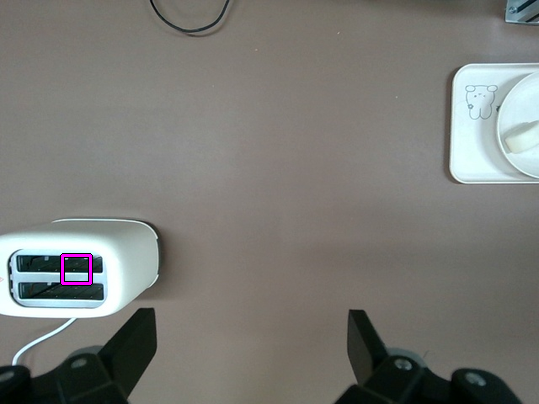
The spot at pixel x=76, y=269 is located 44.9 centimetres from the end effector's fingertips.
